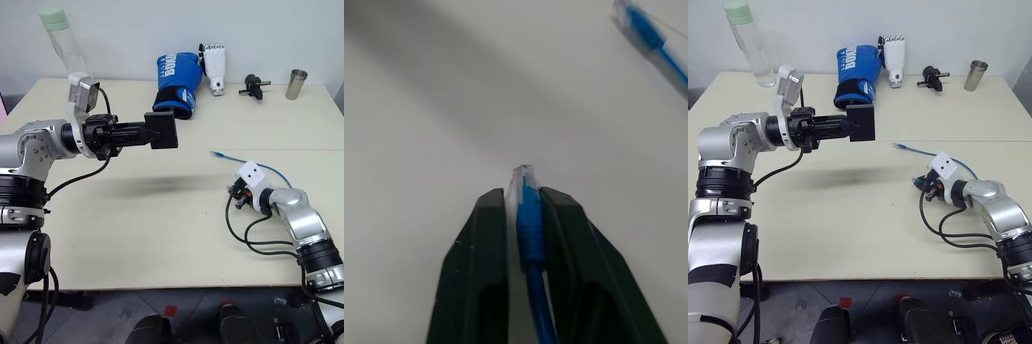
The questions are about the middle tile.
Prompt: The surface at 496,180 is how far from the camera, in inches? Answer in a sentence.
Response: Measured from the camera, the surface at 496,180 is 4.4 inches away.

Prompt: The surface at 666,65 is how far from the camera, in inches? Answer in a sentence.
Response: Measured from the camera, the surface at 666,65 is 6.4 inches away.

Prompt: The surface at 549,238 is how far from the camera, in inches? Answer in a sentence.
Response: Measured from the camera, the surface at 549,238 is 3.1 inches away.

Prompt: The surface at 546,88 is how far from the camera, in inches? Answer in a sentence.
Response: Measured from the camera, the surface at 546,88 is 5.7 inches away.

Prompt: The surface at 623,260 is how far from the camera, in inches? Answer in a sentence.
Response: Measured from the camera, the surface at 623,260 is 2.6 inches away.

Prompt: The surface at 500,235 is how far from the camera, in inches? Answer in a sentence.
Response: Measured from the camera, the surface at 500,235 is 2.7 inches away.

